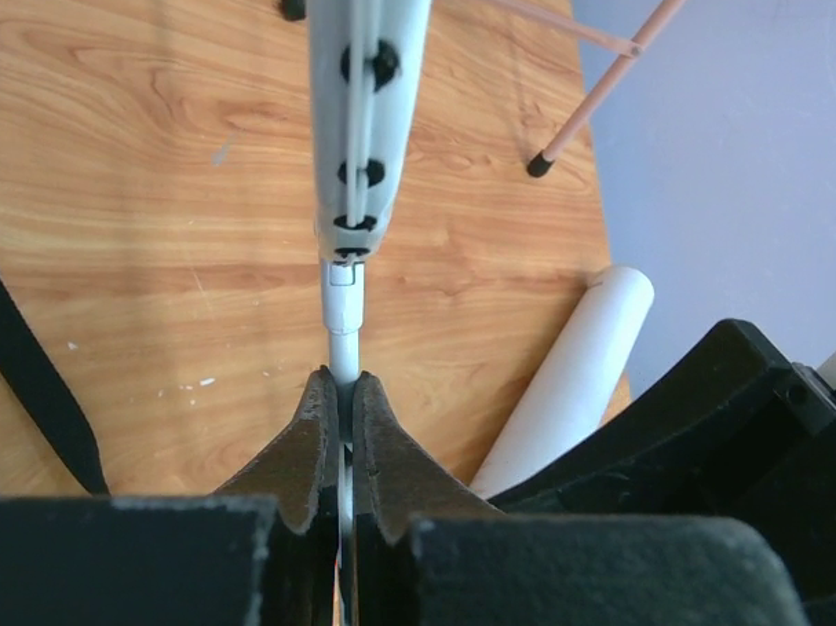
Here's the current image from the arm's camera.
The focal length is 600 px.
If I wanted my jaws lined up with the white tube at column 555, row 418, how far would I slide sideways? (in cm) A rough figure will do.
right 16cm
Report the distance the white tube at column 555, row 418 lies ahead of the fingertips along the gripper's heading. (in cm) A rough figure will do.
about 15cm
